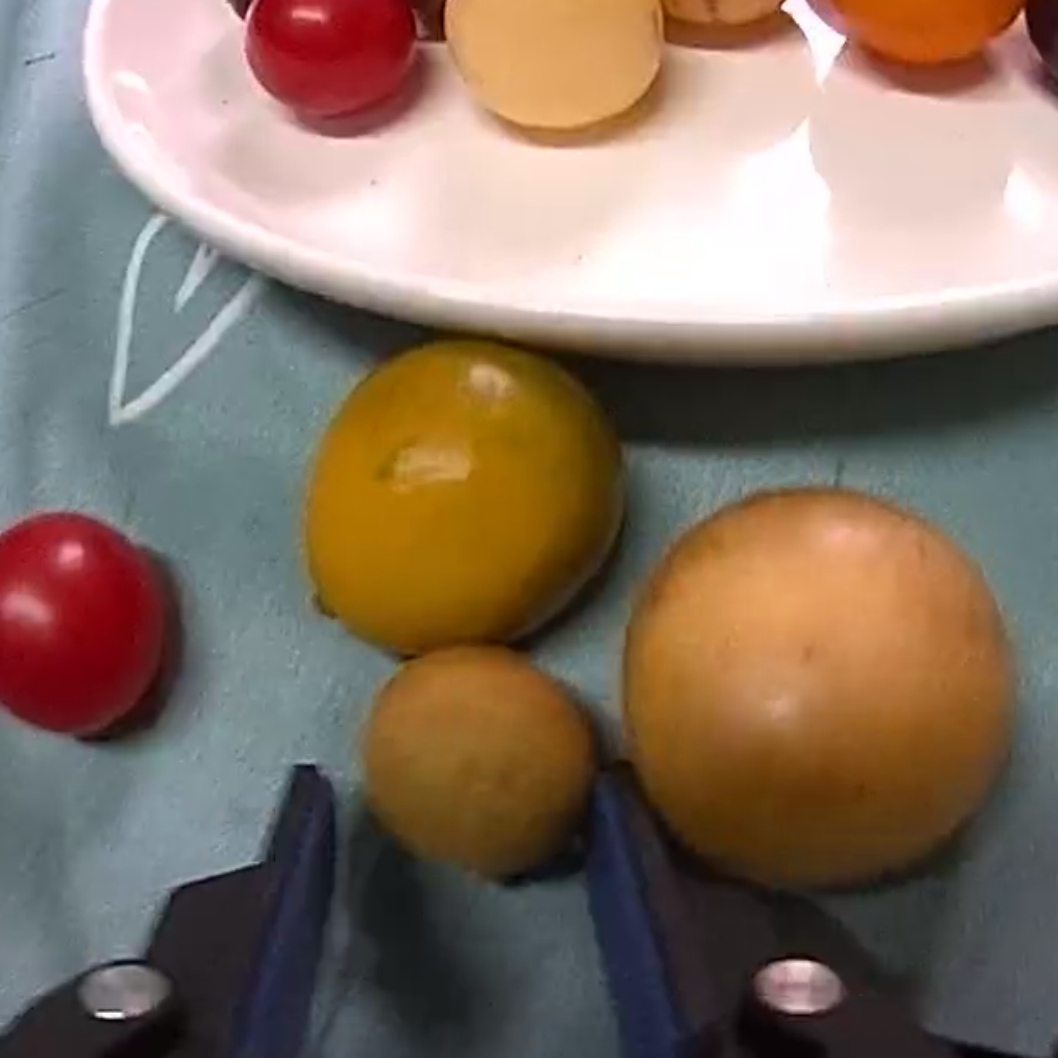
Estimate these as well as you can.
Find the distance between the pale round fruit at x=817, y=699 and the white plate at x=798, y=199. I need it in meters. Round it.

Just about 0.09 m.

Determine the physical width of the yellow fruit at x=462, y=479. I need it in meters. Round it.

About 0.04 m across.

